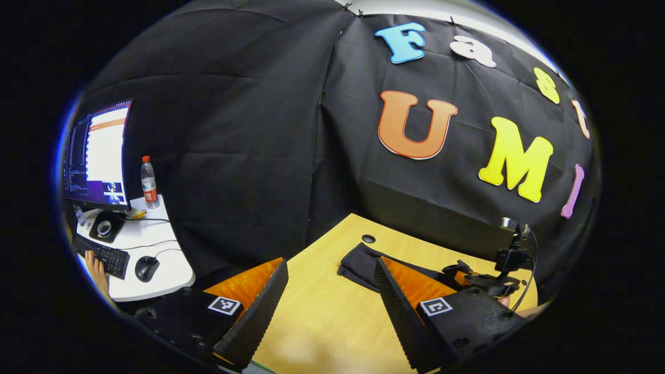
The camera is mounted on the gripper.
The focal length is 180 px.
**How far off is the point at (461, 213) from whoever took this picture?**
About 0.541 metres

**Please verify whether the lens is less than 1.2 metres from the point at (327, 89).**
Yes

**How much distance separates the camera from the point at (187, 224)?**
About 0.565 metres

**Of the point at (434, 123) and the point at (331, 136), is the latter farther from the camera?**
Yes

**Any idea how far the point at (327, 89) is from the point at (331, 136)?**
About 0.252 metres

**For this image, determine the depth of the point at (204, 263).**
About 0.639 metres

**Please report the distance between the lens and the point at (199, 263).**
About 0.625 metres

